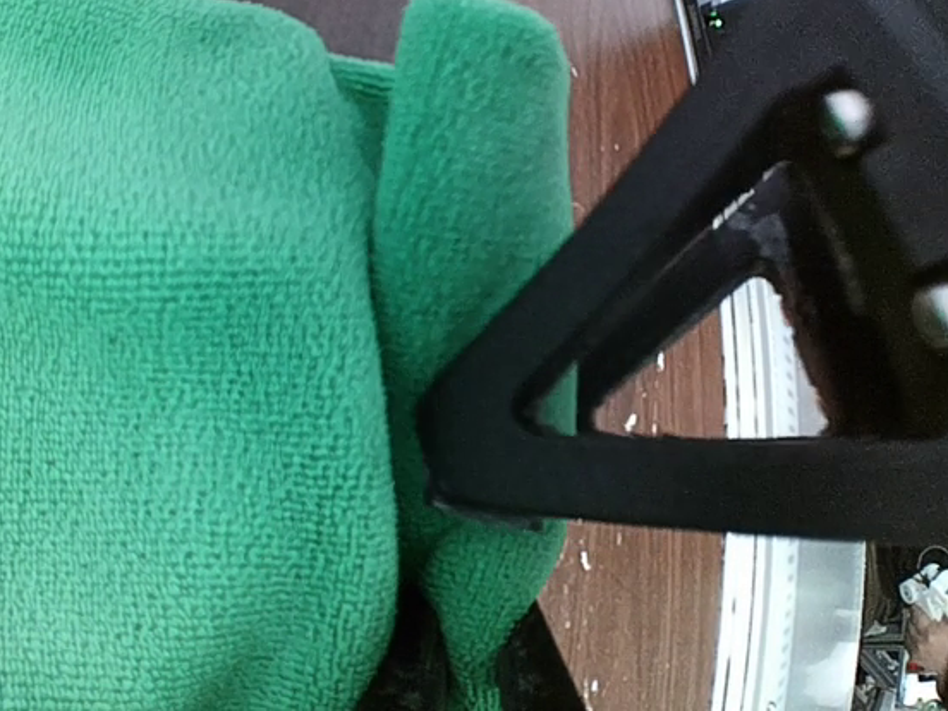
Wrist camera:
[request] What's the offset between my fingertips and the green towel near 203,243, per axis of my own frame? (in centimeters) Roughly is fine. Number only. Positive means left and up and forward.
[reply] +3, +7, +0
